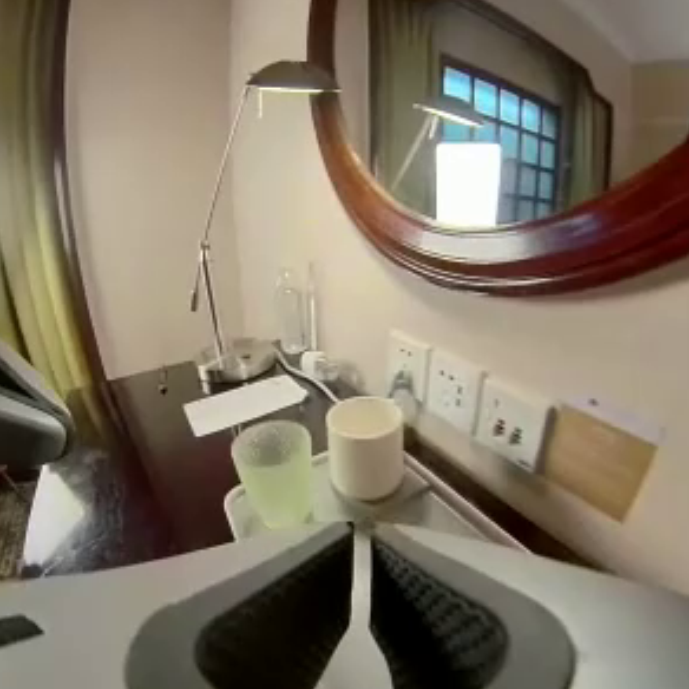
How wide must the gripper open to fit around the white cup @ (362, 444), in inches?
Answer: Probably around 3.1 inches.
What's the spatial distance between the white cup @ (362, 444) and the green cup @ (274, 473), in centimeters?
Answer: Best guess: 9.1 centimeters.
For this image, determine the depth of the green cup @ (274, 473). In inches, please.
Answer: Somewhere near 12.5 inches.
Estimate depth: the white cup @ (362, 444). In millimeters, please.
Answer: It's about 352 millimeters away.
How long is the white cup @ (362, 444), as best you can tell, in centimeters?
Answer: Around 11.8 centimeters, longest side.
